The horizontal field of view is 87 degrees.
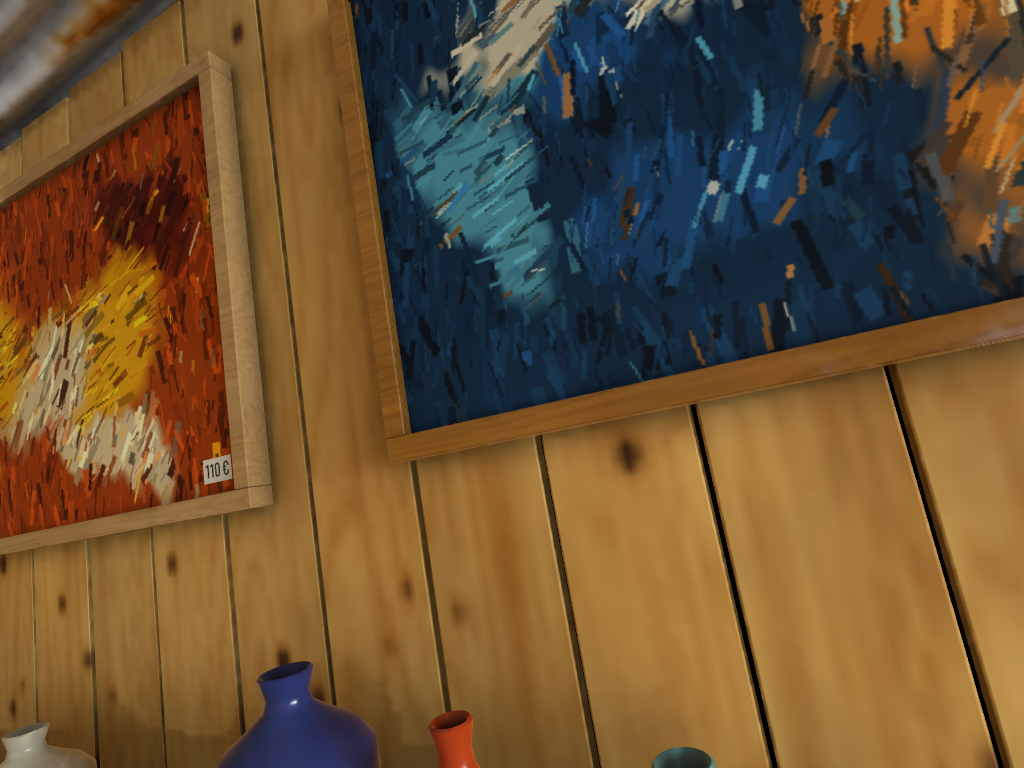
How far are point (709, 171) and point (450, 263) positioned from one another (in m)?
0.257

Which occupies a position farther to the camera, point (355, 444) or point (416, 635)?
point (355, 444)

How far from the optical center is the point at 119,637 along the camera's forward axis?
76.7cm

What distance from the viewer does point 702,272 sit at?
17.98 inches

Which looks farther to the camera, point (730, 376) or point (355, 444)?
point (355, 444)

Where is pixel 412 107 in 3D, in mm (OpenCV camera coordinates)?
(-109, -303, 596)

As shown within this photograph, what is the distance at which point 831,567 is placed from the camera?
424mm

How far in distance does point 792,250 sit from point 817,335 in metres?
0.070

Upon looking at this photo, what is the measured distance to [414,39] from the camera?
60.2 centimetres

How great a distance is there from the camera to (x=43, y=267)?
87.7 cm

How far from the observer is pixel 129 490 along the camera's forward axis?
2.440 ft

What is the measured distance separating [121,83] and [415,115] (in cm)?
62.1

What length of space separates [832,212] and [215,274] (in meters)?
0.694

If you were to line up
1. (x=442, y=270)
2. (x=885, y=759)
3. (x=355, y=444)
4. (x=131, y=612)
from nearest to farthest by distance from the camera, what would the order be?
(x=885, y=759), (x=442, y=270), (x=355, y=444), (x=131, y=612)

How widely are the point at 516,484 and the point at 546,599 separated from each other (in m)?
0.111

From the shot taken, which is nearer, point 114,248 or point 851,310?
point 851,310

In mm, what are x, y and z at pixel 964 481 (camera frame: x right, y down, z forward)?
(328, 71, 394)

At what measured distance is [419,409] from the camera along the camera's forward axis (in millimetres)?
561

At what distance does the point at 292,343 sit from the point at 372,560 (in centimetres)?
28.3

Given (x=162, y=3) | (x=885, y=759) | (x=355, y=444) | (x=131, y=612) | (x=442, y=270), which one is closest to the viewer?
(x=885, y=759)

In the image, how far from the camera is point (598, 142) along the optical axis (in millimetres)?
504

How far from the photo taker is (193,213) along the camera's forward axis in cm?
73.4

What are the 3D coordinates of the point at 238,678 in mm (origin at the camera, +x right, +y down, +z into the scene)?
(-338, 364, 672)
